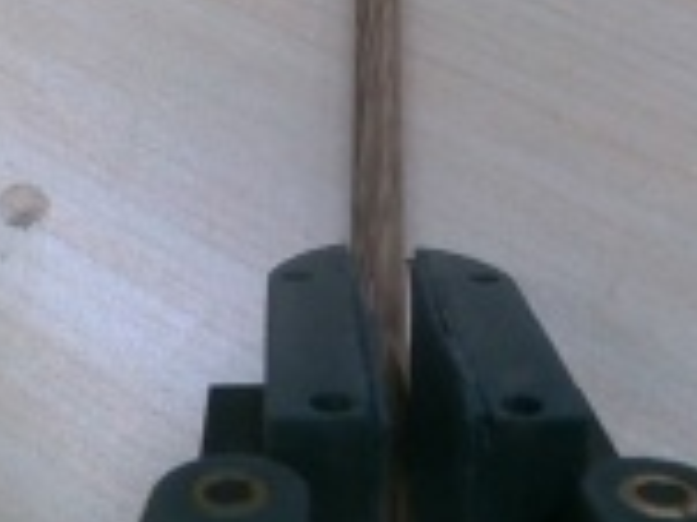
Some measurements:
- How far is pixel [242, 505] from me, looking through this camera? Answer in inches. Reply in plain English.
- Pixel [242, 505] lies at roughly 2.7 in from the camera.
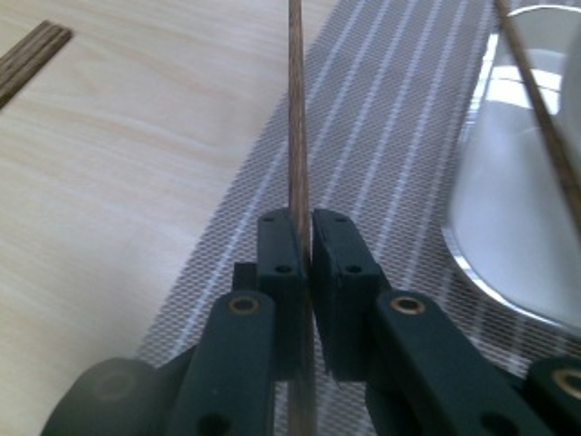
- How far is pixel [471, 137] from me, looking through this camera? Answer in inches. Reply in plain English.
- Pixel [471, 137] lies at roughly 6.7 in from the camera.
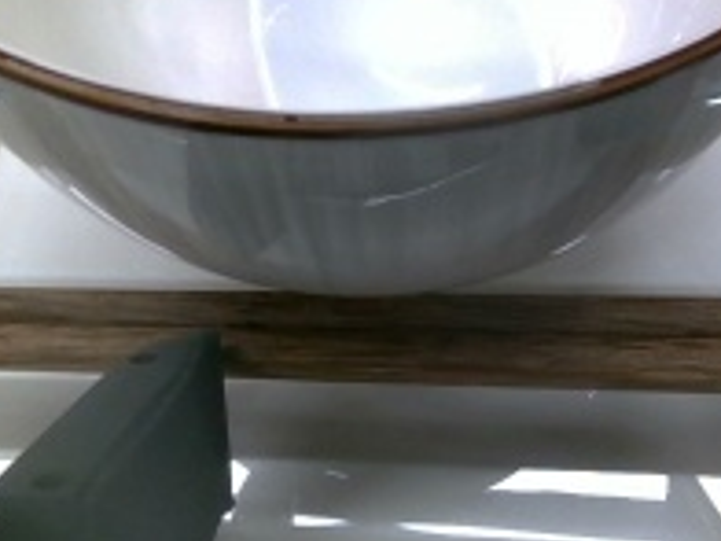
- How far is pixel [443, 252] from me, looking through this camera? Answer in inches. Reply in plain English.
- Pixel [443, 252] lies at roughly 3.2 in from the camera.
